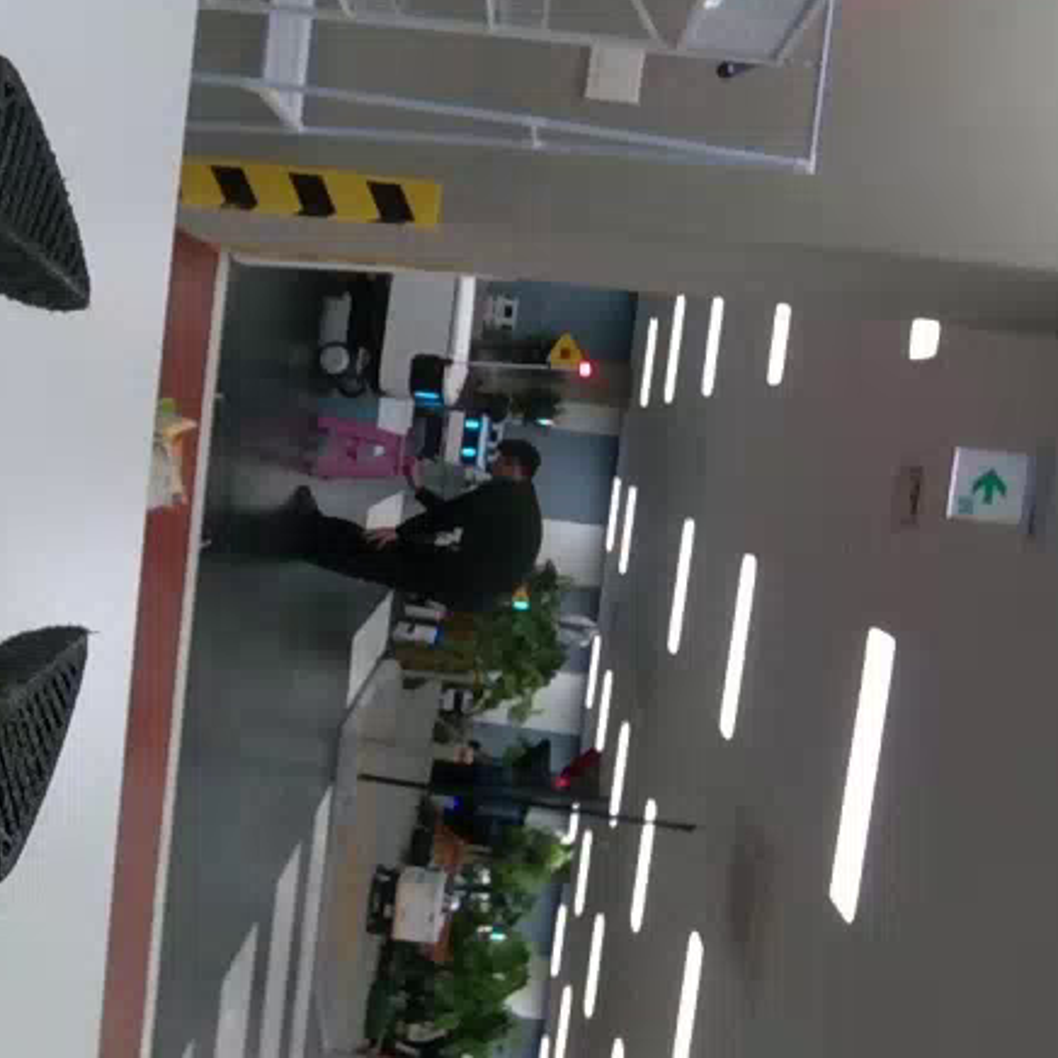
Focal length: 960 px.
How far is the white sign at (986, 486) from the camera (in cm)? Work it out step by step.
Physical span ~ 23.0 cm
Opposite edges: (952, 482), (1027, 491)
Span in the image = sqrt((1027 - 952)**2 + (491 - 482)**2) = 76 px
Distance = focal length * physical span / span in the image = 960 * 23.0 / 76 = 290.5 cm
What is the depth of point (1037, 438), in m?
3.066
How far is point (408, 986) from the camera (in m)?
10.268
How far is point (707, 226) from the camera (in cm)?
213.4
